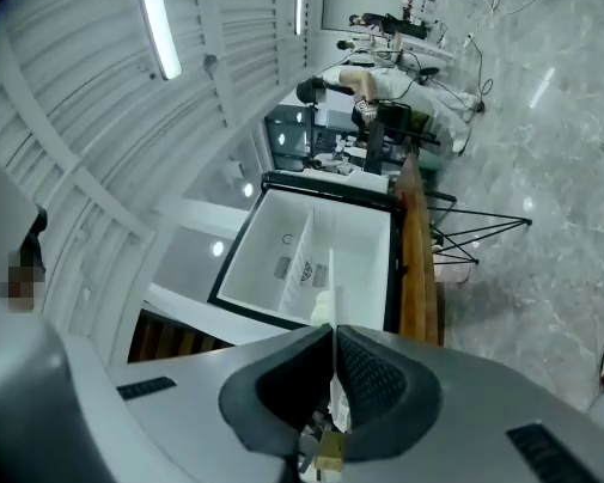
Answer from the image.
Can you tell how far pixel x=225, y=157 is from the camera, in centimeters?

297.2

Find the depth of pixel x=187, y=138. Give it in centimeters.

238.7

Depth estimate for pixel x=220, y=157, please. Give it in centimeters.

286.2

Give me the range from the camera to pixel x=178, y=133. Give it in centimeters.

220.8

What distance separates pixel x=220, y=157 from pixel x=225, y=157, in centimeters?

12.6

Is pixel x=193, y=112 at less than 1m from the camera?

no

